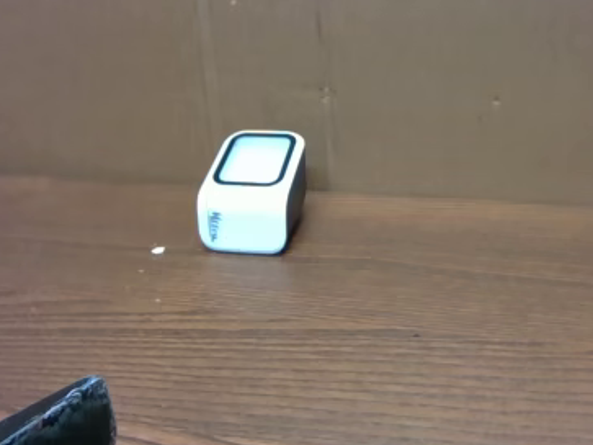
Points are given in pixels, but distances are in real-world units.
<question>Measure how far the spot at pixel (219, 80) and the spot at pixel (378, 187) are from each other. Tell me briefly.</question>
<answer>Approximately 22.9 cm.</answer>
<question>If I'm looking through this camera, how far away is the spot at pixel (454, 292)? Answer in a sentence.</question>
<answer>I'd estimate 44.3 cm.</answer>
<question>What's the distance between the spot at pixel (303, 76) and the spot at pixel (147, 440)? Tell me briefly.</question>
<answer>42.3 cm or so.</answer>
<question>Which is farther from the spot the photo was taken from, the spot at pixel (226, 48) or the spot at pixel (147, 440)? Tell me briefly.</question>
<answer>Looks like the spot at pixel (226, 48).</answer>
